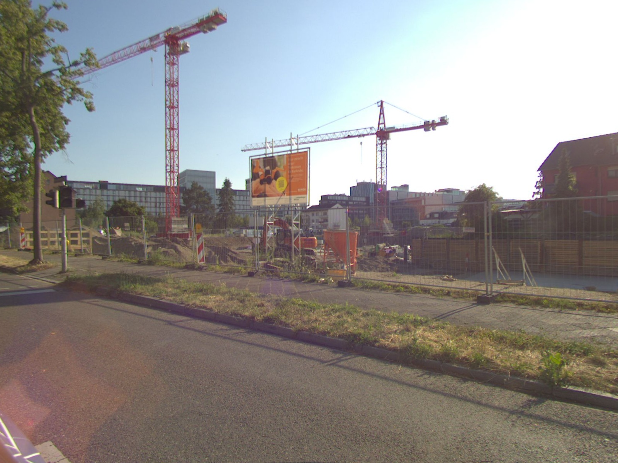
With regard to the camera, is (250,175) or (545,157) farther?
(545,157)

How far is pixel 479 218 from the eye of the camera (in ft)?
136

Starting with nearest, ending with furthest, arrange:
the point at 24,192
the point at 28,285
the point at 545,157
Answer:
the point at 28,285
the point at 24,192
the point at 545,157

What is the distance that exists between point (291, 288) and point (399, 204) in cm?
322

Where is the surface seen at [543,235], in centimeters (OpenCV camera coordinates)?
(2305, 37, 3809)

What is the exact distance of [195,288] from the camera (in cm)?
924

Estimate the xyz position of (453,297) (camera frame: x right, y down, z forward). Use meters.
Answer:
(3.05, 1.35, 8.17)

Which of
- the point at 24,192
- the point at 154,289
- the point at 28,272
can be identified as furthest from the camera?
the point at 24,192

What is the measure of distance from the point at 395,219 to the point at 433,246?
36.8 metres

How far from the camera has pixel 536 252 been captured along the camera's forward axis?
123 feet

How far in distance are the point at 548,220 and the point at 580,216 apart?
199 inches

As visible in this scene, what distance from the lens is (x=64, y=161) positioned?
16.9 m

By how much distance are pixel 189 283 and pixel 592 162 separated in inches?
2130

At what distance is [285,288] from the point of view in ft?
31.0

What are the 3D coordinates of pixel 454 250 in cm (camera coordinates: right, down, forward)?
(1596, 203, 4231)

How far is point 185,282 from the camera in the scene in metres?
10.3

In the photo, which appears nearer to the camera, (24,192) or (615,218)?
(24,192)

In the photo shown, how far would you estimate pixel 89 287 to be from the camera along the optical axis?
412 inches

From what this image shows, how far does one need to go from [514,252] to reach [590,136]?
27.3 meters

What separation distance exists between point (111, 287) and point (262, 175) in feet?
24.5

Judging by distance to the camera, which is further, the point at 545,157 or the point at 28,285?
the point at 545,157

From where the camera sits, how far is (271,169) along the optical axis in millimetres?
15305

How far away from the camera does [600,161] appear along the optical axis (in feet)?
153
